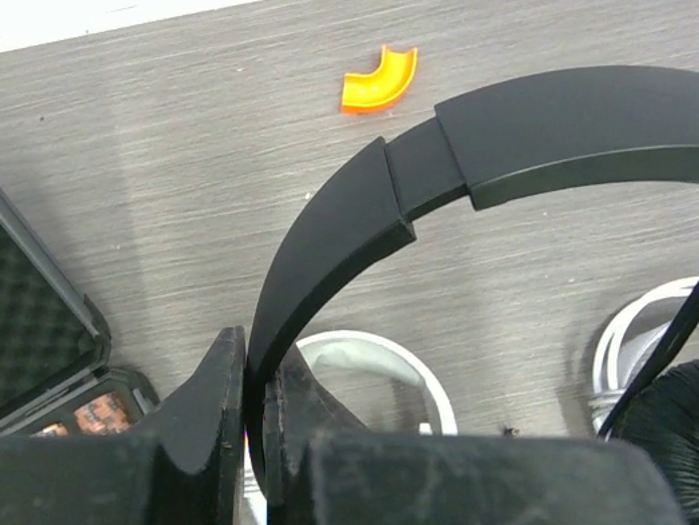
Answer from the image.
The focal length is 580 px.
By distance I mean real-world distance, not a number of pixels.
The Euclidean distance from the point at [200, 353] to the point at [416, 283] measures 206 millimetres.
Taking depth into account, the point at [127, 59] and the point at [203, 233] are 199 millimetres apart.
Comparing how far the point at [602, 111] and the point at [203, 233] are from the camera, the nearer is the point at [602, 111].
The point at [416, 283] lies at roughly 537 millimetres from the camera.
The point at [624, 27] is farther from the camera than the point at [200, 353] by 85 millimetres.
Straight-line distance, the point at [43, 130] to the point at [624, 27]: 574 millimetres.
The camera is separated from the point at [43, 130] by 539 millimetres.
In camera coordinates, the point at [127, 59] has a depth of 558 millimetres.
